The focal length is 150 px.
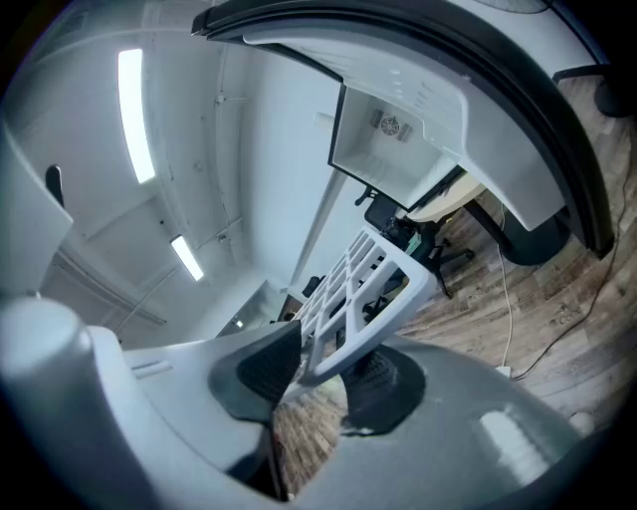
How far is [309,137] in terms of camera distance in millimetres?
1521

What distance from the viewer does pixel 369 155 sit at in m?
0.666

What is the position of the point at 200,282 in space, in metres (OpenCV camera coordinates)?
(-2.771, 0.756, 2.983)

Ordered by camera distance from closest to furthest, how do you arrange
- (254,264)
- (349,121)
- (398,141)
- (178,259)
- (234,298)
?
(349,121), (398,141), (178,259), (234,298), (254,264)

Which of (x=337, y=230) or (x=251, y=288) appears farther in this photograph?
(x=251, y=288)

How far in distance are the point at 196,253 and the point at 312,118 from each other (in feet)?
9.773

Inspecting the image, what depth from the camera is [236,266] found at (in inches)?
152.80

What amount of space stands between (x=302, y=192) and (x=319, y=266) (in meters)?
1.511

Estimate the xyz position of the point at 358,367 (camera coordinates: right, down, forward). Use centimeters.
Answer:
(2.5, 7.2, 7.8)

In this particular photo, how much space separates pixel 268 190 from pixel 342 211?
1248 mm

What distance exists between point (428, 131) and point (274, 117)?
79.59 inches

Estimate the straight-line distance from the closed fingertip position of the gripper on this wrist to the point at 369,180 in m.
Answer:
0.675

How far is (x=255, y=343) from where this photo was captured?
68mm

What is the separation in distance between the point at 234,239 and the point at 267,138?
232.9 cm

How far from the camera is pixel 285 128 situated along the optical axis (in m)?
1.549

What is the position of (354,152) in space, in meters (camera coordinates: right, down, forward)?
(0.181, -0.484, 0.663)

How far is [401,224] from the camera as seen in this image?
1.138m

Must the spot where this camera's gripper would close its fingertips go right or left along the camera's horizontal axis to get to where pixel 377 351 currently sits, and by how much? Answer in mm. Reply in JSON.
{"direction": "right", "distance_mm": 38}

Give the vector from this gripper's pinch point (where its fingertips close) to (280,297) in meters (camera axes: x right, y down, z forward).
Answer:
(-1.164, 1.387, 4.320)

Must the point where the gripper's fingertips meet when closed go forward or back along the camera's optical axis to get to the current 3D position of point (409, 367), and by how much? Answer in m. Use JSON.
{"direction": "back", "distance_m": 0.056}

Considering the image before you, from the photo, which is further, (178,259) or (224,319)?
(224,319)

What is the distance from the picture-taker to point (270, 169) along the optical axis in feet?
6.609

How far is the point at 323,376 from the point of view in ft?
0.237

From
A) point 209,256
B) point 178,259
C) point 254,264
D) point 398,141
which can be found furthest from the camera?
point 254,264

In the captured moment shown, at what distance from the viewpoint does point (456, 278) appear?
0.929m

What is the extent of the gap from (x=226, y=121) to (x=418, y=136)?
2313 mm

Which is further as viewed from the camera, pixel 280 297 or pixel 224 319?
pixel 280 297
